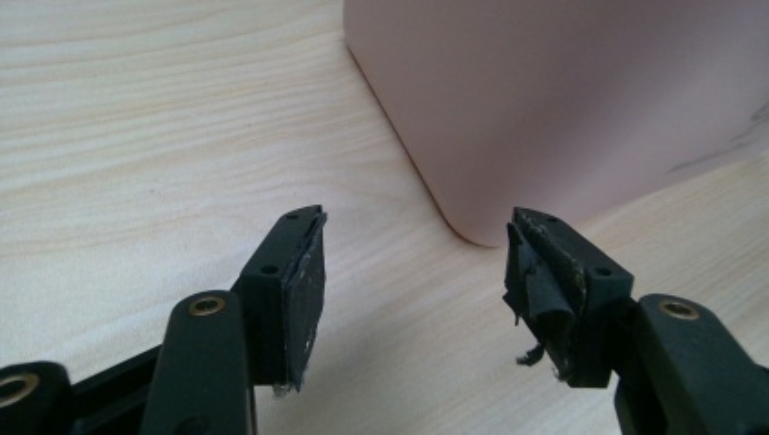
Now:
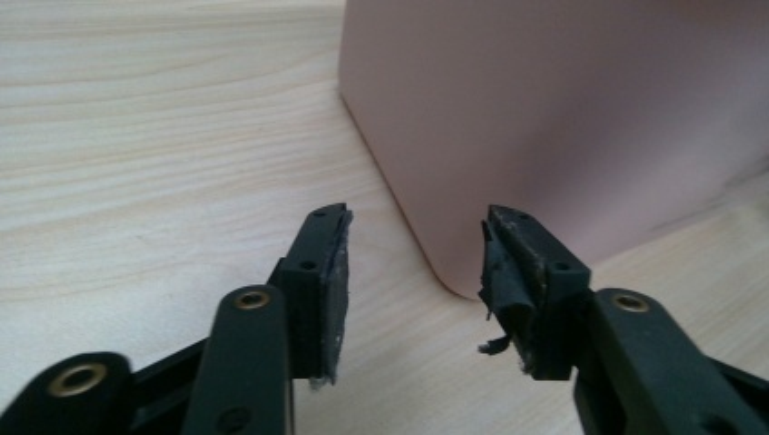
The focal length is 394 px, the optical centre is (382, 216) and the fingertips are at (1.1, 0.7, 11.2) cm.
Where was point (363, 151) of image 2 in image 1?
[372, 102]
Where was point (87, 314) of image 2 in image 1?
[107, 264]
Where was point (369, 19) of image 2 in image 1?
out of view
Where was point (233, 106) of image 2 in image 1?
[237, 60]
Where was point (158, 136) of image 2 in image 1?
[164, 93]
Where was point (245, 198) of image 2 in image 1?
[254, 151]
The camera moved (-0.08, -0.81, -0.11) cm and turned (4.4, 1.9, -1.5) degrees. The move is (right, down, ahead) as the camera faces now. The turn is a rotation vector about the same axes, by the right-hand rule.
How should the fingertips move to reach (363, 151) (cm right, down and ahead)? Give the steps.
In image 1: (372, 102)
Lens distortion: small
With the camera's turn undone = (372, 102) rotated by (-4.4, -1.9, 1.5) degrees = (362, 134)
Disparity in y = 134 - 151 = -17 px
Pixels from centre = 134 - 216 = -82 px
Depth = (focal length * move down - pixels from centre * move ahead) / disparity = (394 * (-0.81) - (-82) * (-0.11)) / (-17) = (-319.14 - 9.02) / (-17) = -328.16 / (-17) = 19.3 cm
Right of the camera = (x - centre x) * depth / focal length = (363 - 382) * 19.3 / 394 = -0.9 cm
Down from the camera = (y - centre y) * depth / focal length = (151 - 216) * 19.3 / 394 = -3.2 cm
Offset = (right, down, depth) - fingertips = (-0.9, -3.2, 19.3) - (1.1, 0.7, 11.2) = (-2.0, -3.9, 8.1) cm
Between the fingers? no
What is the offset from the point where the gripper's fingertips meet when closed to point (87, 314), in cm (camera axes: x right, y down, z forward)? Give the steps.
In image 1: (107, 264)
Lens distortion: small
With the camera's turn undone = (107, 264) rotated by (-4.4, -1.9, 1.5) degrees = (82, 289)
Disparity in y = 289 - 314 = -25 px
Pixels from centre = 289 - 216 = 73 px
Depth = (focal length * move down - pixels from centre * move ahead) / disparity = (394 * (-0.81) - 73 * (-0.11)) / (-25) = (-319.14 - (-8.03)) / (-25) = -311.11 / (-25) = 12.4 cm
Right of the camera = (x - centre x) * depth / focal length = (87 - 382) * 12.4 / 394 = -9.3 cm
Down from the camera = (y - centre y) * depth / focal length = (314 - 216) * 12.4 / 394 = 3.1 cm
Offset = (right, down, depth) - fingertips = (-9.3, 3.1, 12.4) - (1.1, 0.7, 11.2) = (-10.4, 2.4, 1.2) cm
Between the fingers? no
